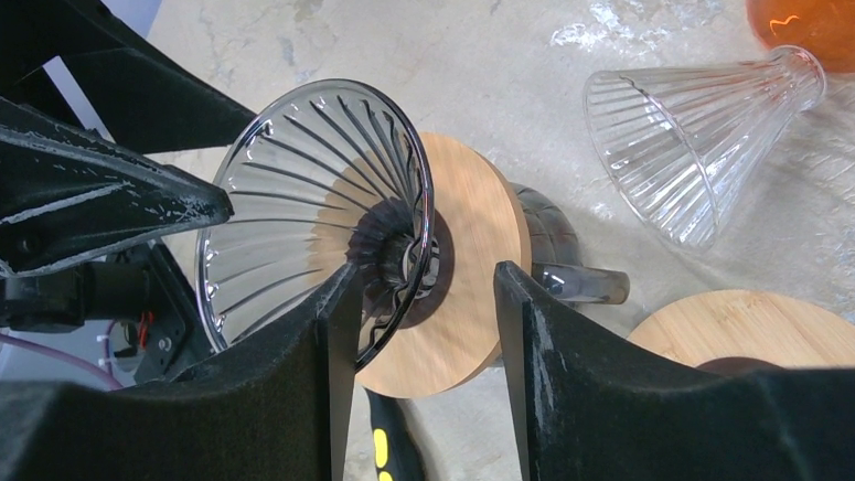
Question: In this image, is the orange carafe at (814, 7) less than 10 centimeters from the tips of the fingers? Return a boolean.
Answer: False

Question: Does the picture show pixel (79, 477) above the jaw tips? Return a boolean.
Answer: False

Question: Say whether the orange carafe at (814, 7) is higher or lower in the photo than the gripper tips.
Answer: Higher

